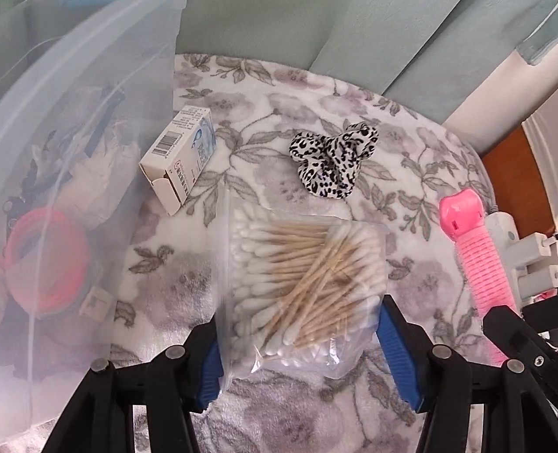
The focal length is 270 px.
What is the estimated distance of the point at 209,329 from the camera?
0.298 feet

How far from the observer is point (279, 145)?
260 mm

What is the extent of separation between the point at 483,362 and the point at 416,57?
37.0 centimetres

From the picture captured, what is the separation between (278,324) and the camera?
0.09m

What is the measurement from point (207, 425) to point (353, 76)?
398 mm

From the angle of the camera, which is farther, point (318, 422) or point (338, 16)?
point (338, 16)

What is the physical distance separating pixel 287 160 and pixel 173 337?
0.18 metres

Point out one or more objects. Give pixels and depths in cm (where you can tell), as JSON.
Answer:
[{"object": "bin", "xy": [65, 74]}, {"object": "bed", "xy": [263, 433], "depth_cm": 14.6}, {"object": "scrunchie", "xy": [333, 159], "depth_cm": 22.0}]

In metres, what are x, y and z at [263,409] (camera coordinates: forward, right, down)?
(0.155, -0.014, 0.125)

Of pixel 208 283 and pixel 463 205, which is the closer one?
pixel 463 205

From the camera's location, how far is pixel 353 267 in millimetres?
107

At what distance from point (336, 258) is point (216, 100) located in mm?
246

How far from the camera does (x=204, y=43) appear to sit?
10.87 inches

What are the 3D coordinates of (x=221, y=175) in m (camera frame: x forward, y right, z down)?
(0.231, -0.051, -0.044)

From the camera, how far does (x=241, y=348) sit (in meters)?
0.09

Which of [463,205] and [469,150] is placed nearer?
[463,205]

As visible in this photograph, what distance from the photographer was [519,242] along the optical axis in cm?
21.6

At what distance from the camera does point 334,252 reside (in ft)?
0.35
